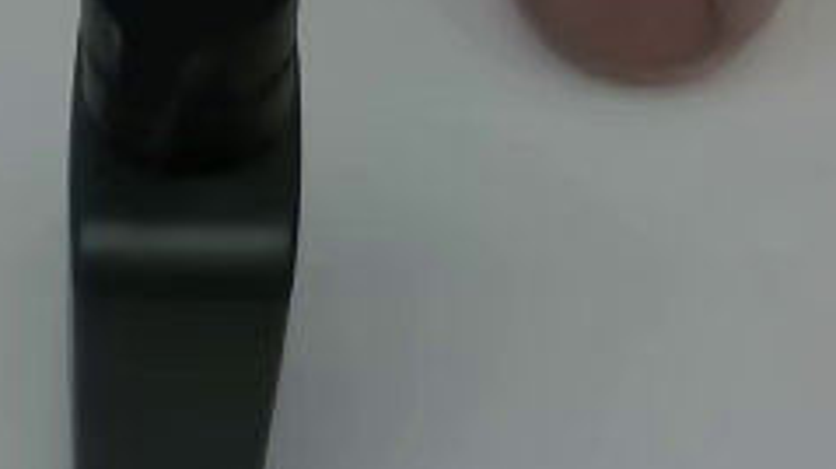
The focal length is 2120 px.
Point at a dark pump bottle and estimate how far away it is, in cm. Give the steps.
Location: (190, 75)
Edges: (71, 213), (295, 213)
Span in the image = 295 - 71 = 224 px
Physical span: about 3.2 cm
Depth = focal length * physical span / span in the image = 2120 * 3.2 / 224 = 30.3 cm
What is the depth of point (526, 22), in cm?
48.1
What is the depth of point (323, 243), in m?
0.44
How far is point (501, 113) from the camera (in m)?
0.47
